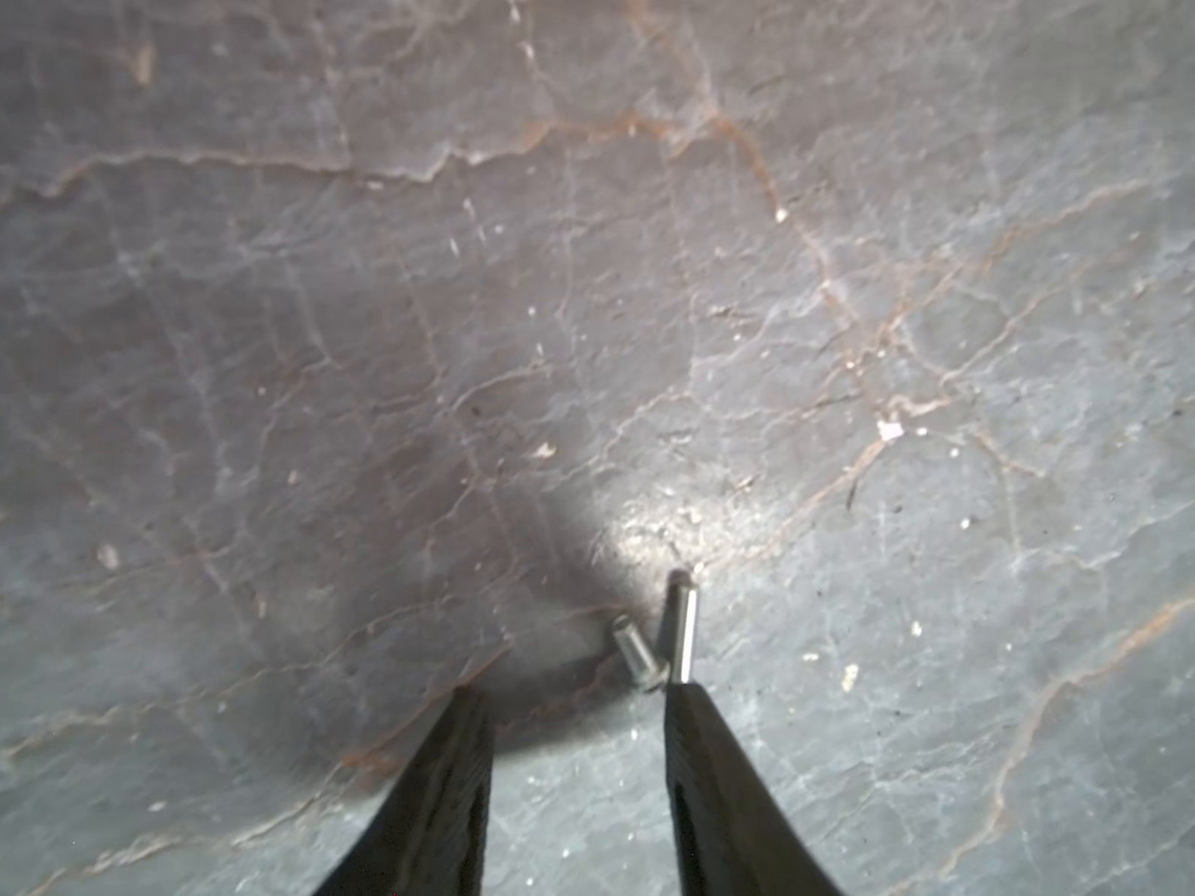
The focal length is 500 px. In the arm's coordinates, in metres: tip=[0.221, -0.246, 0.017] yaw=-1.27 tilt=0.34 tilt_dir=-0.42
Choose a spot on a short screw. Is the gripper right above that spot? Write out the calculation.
Short screw: pixel (633, 652)
Where the gripper would land: (562, 696)
Error right in the image ~ 0.015 m
Error up in the image ~ 0.007 m
Image right, in the arm's axes = (cos(yaw), sin(yaw)) = (cos(-1.27), sin(-1.27)) = (0.296, -0.955)
Image up, in the arm's axes = (-sin(yaw), cos(yaw)) = (0.955, 0.296)
Move = error right * image right + error up * image up = 0.015 * (0.296, -0.955) + 0.007 * (0.955, 0.296) = (0.011, -0.012) m
New position = tip + move = (0.221, -0.246) + (0.011, -0.012) = (0.232, -0.258) m
Distance to move = sqrt(0.011**2 + (-0.012)**2) = 0.016 m
Lined up (within 0.02 m)? 0.016 < 0.02, so yes
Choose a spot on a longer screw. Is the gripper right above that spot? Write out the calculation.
Longer screw: pixel (682, 632)
Where the gripper would land: (562, 696)
Error right in the image ~ 0.024 m
Error up in the image ~ 0.011 m
Image right, in the arm's axes = (cos(yaw), sin(yaw)) = (cos(-1.27), sin(-1.27)) = (0.296, -0.955)
Image up, in the arm's axes = (-sin(yaw), cos(yaw)) = (0.955, 0.296)
Move = error right * image right + error up * image up = 0.024 * (0.296, -0.955) + 0.011 * (0.955, 0.296) = (0.018, -0.020) m
New position = tip + move = (0.221, -0.246) + (0.018, -0.020) = (0.239, -0.266) m
Distance to move = sqrt(0.018**2 + (-0.020)**2) = 0.027 m
Lined up (within 0.02 m)? 0.027 >= 0.02, so no
